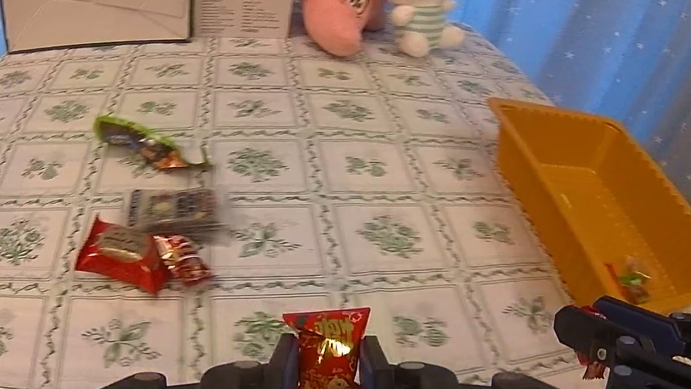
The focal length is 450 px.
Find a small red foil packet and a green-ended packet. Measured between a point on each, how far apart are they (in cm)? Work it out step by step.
Small red foil packet: at (183, 258), depth ≈ 29.0 cm
Green-ended packet: at (150, 143), depth ≈ 35.7 cm
Gap in the image plane ≈ 10.8 cm
Depth gap = 35.7 - 29.0 = 6.7 cm
Distance = √(gap in the image plane² + depth gap²) = √(10.8² + 6.7²) = 12.7 cm
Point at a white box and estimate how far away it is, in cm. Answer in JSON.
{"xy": [98, 3], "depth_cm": 46.8}
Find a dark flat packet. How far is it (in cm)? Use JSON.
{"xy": [177, 213], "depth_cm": 31.3}
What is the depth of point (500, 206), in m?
0.415
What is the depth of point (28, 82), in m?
0.430
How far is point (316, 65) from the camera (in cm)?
53.9
